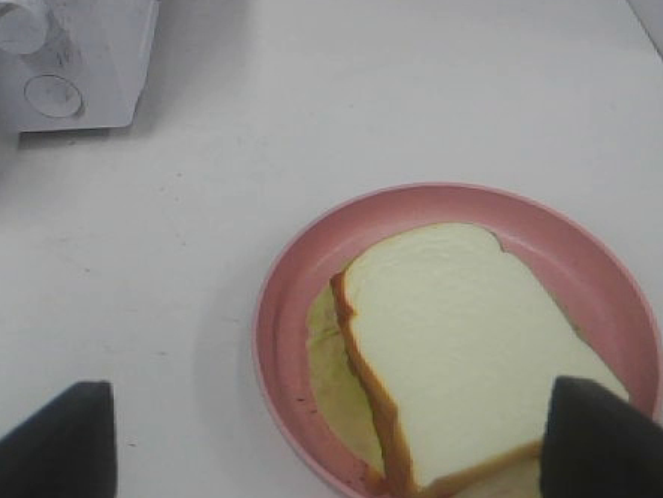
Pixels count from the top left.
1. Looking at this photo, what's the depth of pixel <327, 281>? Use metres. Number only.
0.434
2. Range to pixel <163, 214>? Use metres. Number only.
0.490
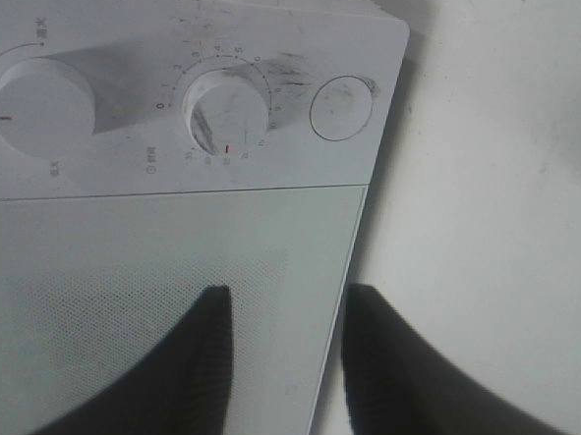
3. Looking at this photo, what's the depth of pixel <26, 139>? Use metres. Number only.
0.192
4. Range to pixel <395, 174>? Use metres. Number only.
0.291
